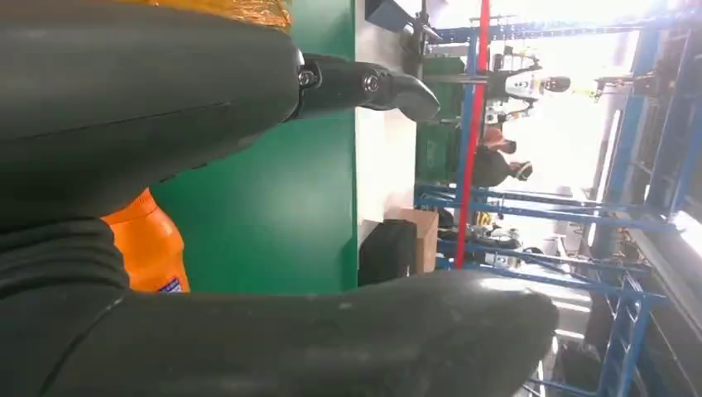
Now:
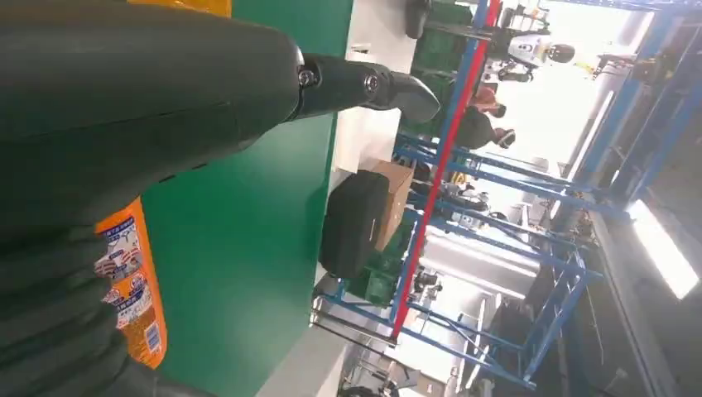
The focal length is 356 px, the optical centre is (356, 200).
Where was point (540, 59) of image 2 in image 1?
[538, 92]
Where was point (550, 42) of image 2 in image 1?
[544, 75]
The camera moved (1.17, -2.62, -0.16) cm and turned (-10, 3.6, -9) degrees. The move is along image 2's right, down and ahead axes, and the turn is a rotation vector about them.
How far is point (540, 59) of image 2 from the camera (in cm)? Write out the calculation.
Same point in image 1: (538, 92)
Lens distortion: small
Without the rotation = (538, 92) rotated by (10, -3.6, 9) degrees = (541, 55)
Parallax in y = 55 - 59 = -4 px, too small to triangulate
Depth by eye ~ 320.8 cm
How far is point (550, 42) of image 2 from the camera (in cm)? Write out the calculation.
Same point in image 1: (544, 75)
Lens distortion: small
Without the rotation = (544, 75) rotated by (10, -3.6, 9) degrees = (551, 38)
Parallax in y = 38 - 42 = -4 px, too small to triangulate
Depth by eye ~ 318.0 cm
